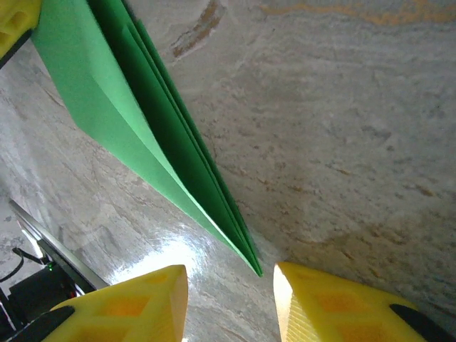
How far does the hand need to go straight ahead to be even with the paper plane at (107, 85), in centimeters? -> Approx. 5.0 cm
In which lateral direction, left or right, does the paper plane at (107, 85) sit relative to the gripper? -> Left
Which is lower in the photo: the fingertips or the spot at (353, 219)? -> The fingertips
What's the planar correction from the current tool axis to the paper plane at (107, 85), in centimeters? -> 5.1 cm left and 5.5 cm up
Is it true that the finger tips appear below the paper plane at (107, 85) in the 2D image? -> Yes
